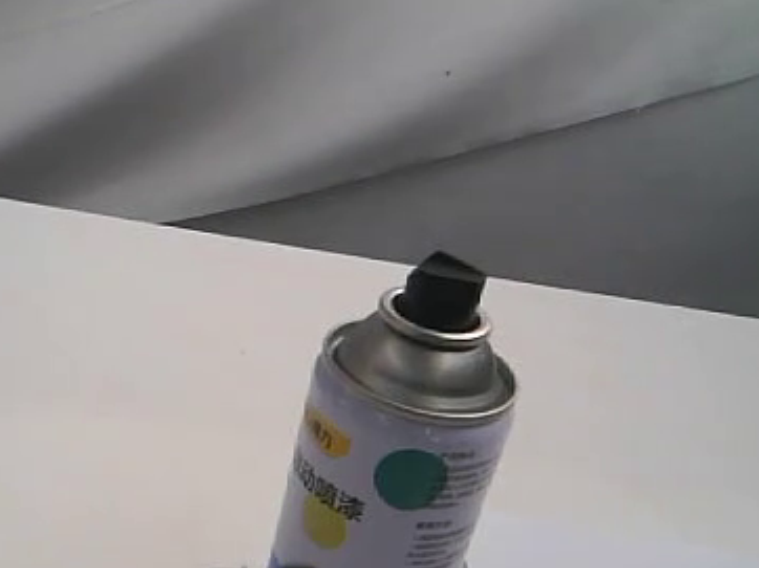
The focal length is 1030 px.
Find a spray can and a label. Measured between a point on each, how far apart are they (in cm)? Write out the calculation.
Spray can: pixel (409, 405), depth ≈ 23.2 cm
Label: pixel (386, 489), depth ≈ 24.1 cm
Difference in the image plane ≈ 2.0 cm
Depth difference = 24.1 - 23.2 = 0.9 cm
Distance = √(difference in the image plane² + depth difference²) = √(2.0² + 0.9²) = 2.2 cm
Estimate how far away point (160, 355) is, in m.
0.531
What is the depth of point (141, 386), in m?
0.504
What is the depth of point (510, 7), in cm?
81.6
